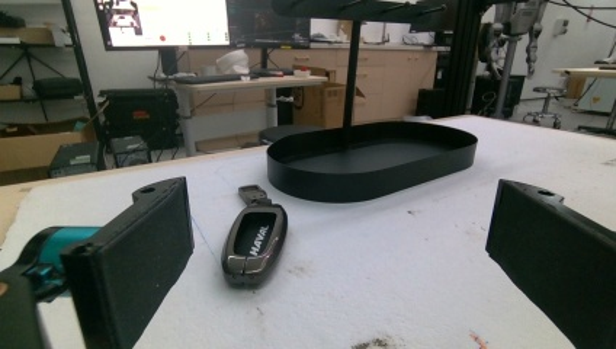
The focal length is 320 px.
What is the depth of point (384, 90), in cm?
306.3
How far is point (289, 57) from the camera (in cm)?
251.2
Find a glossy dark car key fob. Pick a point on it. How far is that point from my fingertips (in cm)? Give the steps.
Where the fingertips would meet: at (335, 195), depth ≈ 11.4 cm
Glossy dark car key fob: at (257, 234), depth ≈ 22.1 cm
Ahead = object depth - fingertip depth = 22.1 - 11.4 = 10.7 cm
Right of the fingertips ≈ -4.5 cm
Down from the fingertips ≈ 3.5 cm
Total distance = √(ahead² + right² + down²) = √(10.7² + (-4.5)² + 3.5²) = 12.1 cm
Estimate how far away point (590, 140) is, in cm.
52.9
